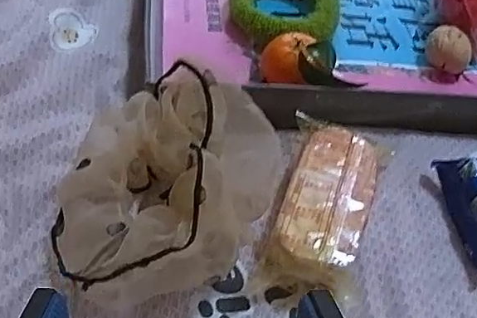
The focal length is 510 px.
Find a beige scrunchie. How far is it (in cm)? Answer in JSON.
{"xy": [167, 193], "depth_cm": 21.8}
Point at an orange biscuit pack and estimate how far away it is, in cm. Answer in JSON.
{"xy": [324, 205], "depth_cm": 21.5}
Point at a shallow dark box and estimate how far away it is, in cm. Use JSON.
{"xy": [362, 105], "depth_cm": 26.4}
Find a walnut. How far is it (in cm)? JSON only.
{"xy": [449, 49], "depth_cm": 29.2}
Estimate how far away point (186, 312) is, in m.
0.21
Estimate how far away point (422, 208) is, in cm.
24.0
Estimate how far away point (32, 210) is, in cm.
23.5
